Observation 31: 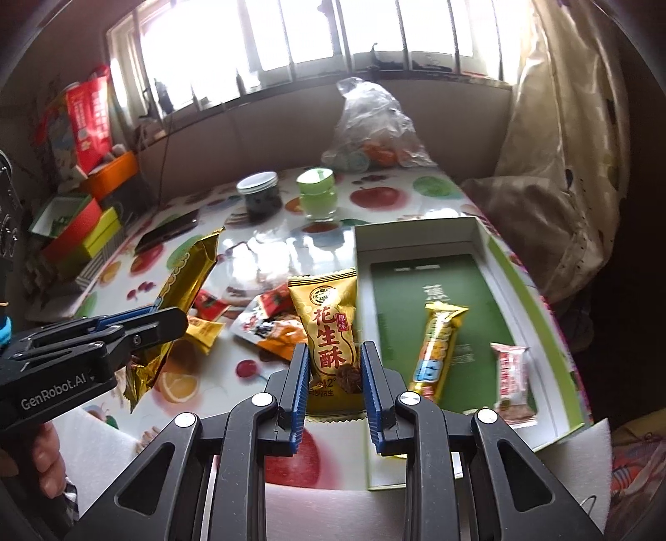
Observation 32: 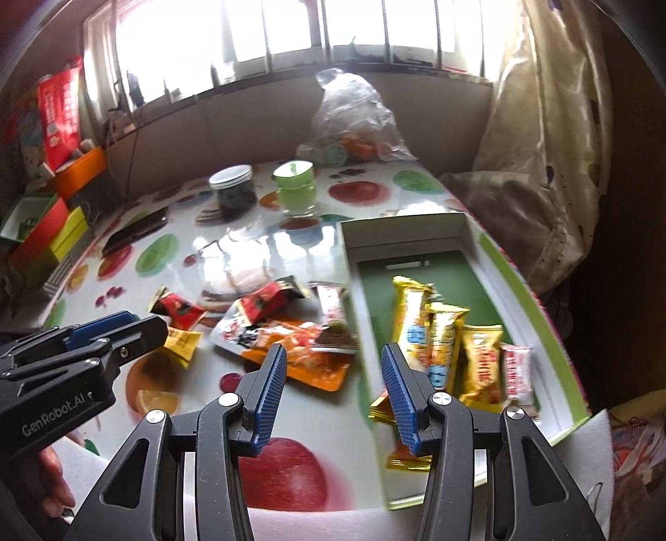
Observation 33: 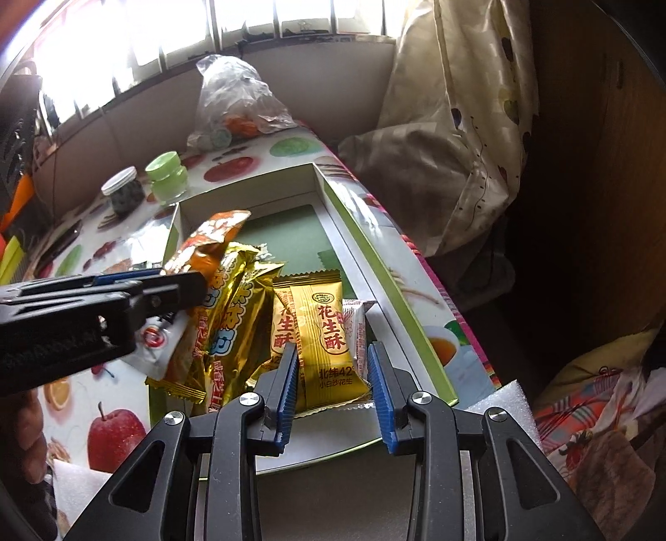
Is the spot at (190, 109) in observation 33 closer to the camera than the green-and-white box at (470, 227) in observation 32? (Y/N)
N
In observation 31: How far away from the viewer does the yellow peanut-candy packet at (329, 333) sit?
11.8 cm
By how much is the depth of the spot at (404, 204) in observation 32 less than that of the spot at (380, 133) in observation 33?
17.3 cm
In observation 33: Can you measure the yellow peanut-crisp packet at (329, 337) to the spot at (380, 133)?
55.9 cm
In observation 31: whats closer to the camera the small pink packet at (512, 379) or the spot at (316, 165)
the small pink packet at (512, 379)
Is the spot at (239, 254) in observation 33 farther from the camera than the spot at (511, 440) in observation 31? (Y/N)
Y
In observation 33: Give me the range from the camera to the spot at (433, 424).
6.4 cm
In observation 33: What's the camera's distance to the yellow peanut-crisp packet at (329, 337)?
11.4 cm
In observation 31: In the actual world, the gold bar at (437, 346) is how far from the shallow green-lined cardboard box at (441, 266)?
11.5 cm
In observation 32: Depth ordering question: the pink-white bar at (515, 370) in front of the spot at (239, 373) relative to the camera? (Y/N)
Y
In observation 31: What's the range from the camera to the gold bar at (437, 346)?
16.8 cm
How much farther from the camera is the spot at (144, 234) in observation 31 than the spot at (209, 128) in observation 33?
7.1 cm
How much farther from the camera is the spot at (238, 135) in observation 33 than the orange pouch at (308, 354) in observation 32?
23.4 cm
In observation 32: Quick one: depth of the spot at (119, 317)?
13.0 cm
